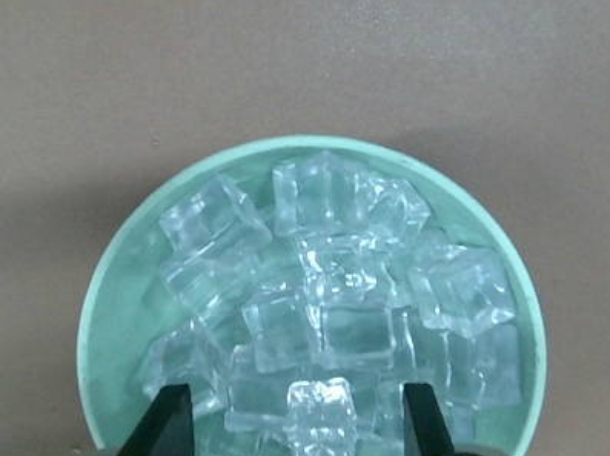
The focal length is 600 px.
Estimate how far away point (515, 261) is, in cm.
16.4
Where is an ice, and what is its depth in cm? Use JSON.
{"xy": [320, 424], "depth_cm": 19.0}
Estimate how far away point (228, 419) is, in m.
0.191
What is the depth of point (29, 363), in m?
0.226
